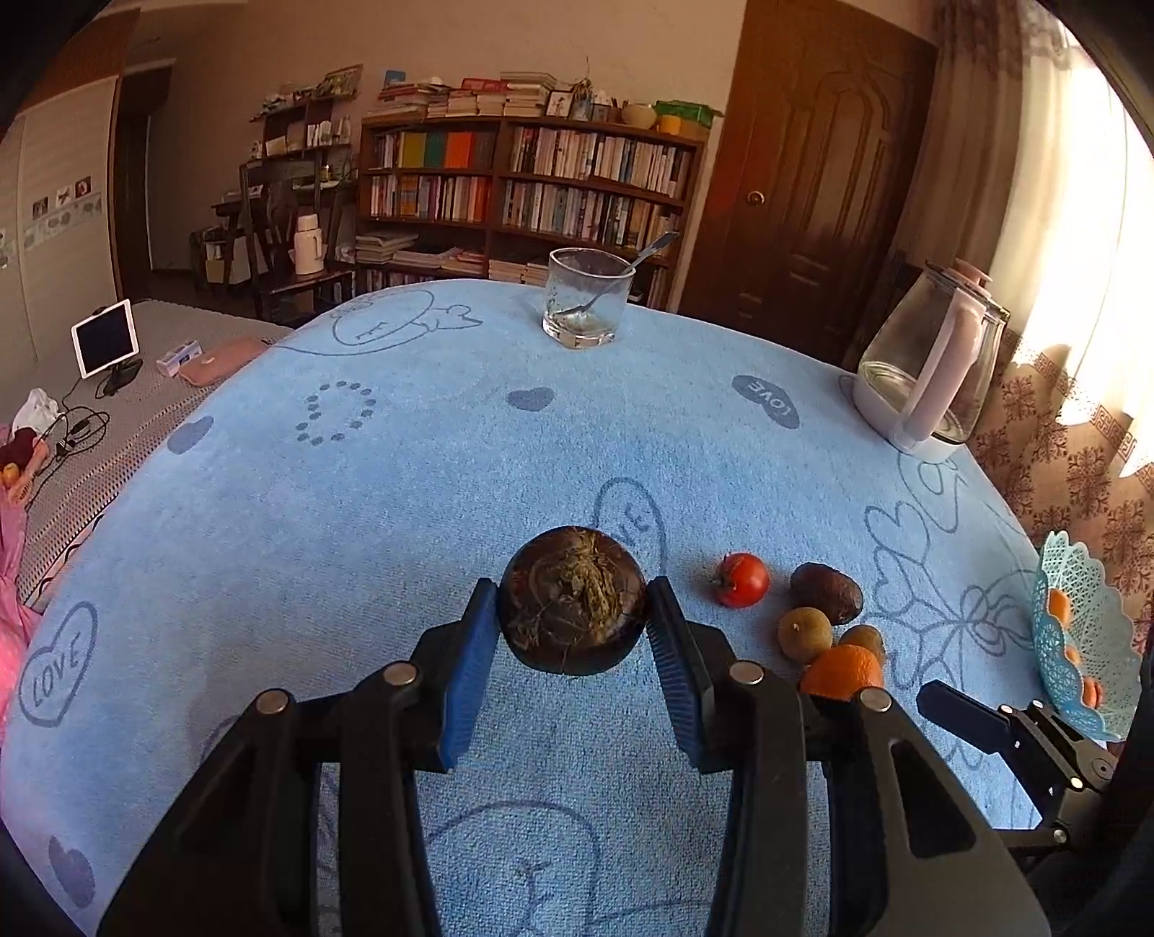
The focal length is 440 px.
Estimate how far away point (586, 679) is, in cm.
16.4
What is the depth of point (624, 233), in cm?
161.8
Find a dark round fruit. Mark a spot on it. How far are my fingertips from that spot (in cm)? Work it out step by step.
Where the fingertips would meet: at (571, 590), depth ≈ 13.1 cm
Dark round fruit: at (570, 603), depth ≈ 10.6 cm
Forward = object depth - fingertip depth = 10.6 - 13.1 = -2.5 cm
Right of the fingertips ≈ 0.0 cm
Down from the fingertips ≈ -0.3 cm
Straight-line distance = √(forward² + right² + down²) = √((-2.5)² + 0.0² + (-0.3)²) = 2.5 cm
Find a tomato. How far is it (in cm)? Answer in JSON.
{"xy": [743, 577], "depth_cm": 18.9}
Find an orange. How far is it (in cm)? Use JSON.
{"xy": [847, 668], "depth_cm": 14.5}
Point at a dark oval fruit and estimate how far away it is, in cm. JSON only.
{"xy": [819, 587], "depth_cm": 18.4}
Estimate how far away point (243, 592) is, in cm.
15.3
